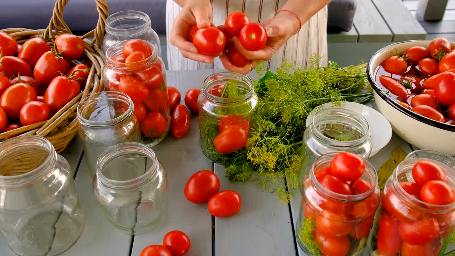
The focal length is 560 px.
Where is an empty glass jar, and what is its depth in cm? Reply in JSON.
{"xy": [131, 187], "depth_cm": 77.9}
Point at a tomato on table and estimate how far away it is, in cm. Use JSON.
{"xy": [224, 204], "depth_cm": 84.6}
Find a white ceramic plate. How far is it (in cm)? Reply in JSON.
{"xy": [370, 118], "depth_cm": 98.3}
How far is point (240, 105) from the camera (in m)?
0.889
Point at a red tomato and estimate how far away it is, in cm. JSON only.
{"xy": [419, 231], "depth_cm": 69.3}
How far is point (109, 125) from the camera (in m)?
0.851
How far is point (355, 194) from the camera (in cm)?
71.9
